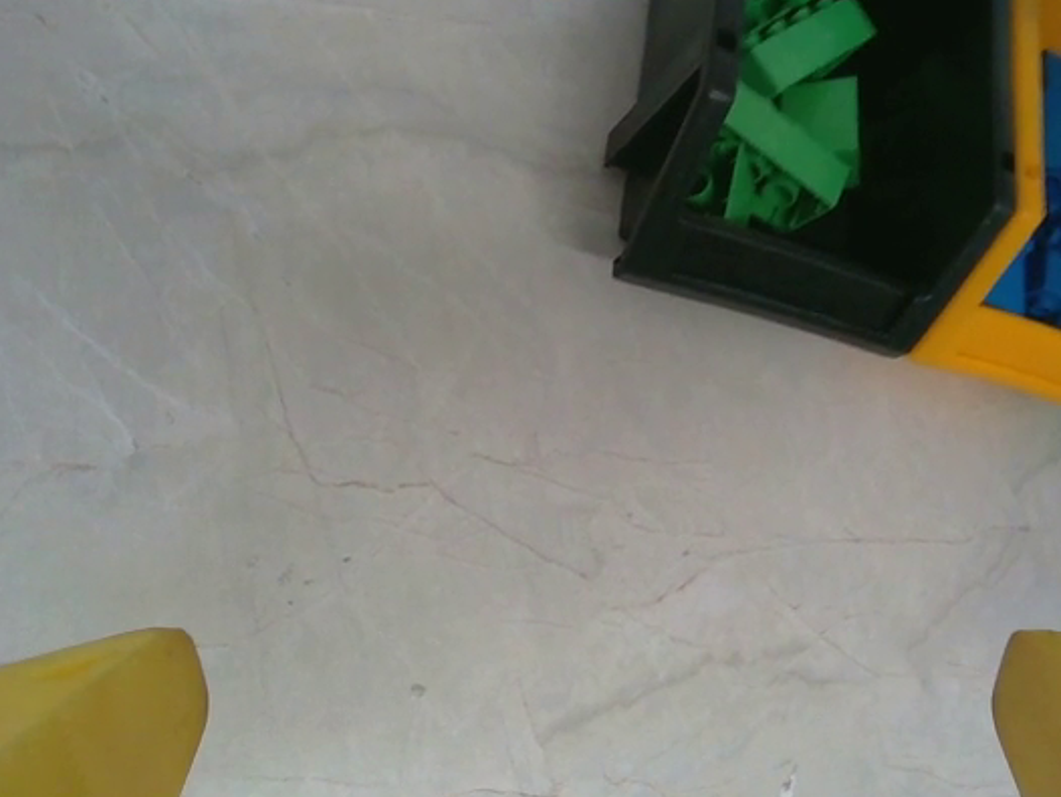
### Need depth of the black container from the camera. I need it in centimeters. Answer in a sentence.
The estimated depth of the black container from the camera is 27.0 centimeters.

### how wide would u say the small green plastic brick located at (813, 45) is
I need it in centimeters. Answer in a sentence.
A gripper closing on the small green plastic brick located at (813, 45) needs an opening of about 2.2 centimeters.

